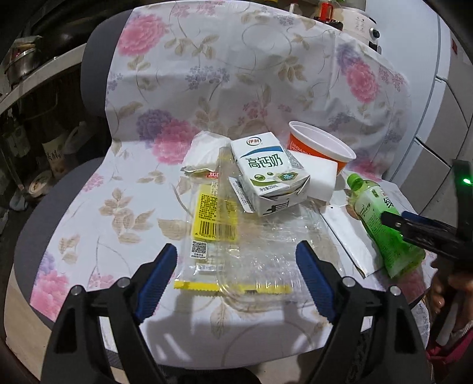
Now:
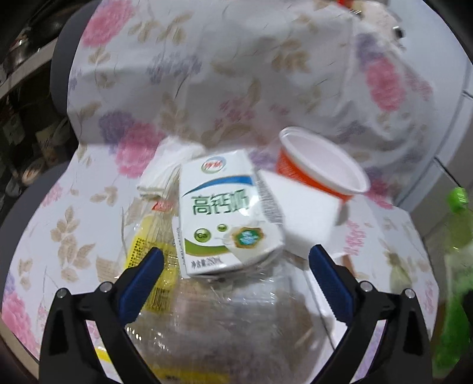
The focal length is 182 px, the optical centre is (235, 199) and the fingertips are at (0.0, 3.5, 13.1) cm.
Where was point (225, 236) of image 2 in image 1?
[273, 177]
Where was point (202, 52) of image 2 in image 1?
[229, 66]
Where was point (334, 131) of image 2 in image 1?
[326, 122]
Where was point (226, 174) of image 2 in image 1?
[263, 146]
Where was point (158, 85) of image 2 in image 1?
[195, 90]
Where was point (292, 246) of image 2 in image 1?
[312, 191]
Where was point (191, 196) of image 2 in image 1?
[245, 158]
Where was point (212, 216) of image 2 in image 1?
[262, 168]
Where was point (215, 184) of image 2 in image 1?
[258, 152]
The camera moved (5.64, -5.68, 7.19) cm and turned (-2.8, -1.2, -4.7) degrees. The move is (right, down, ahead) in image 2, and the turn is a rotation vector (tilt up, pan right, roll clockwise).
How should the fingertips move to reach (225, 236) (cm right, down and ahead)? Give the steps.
Match in image 1: (273, 177)
Lens distortion: small
Corrected for the turn = (273, 177) rotated by (2.8, 1.2, 4.7) degrees = (279, 171)
Disparity in y = 171 - 236 = -65 px
Pixels from centre = 171 - 199 = -28 px
Depth = (focal length * move down - pixels from centre * move ahead) / disparity = (182 * (-5.68) - (-28) * 7.19) / (-65) = (-1033.76 - (-201.32)) / (-65) = -832.44 / (-65) = 12.8 cm
Right of the camera = (x - centre x) * depth / focal length = (225 - 235) * 12.8 / 182 = -0.7 cm
Down from the camera = (y - centre y) * depth / focal length = (236 - 199) * 12.8 / 182 = 2.6 cm
From the fingertips = (right, down, depth) - fingertips = (-0.7, 2.6, 12.8) - (0.0, 3.5, 13.1) = (-0.7, -0.9, -0.3) cm
Between the fingers? yes
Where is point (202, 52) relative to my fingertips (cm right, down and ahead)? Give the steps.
Match in image 1: (229, 66)
Lens distortion: too large to triangulate
Estimated depth: about 17.5 cm
Right of the camera: about -4.4 cm
Down from the camera: about -19.0 cm
From the fingertips = (right, down, depth) - fingertips = (-4.4, -19.0, 17.5) - (0.0, 3.5, 13.1) = (-4.4, -22.5, 4.4) cm
Between the fingers? no
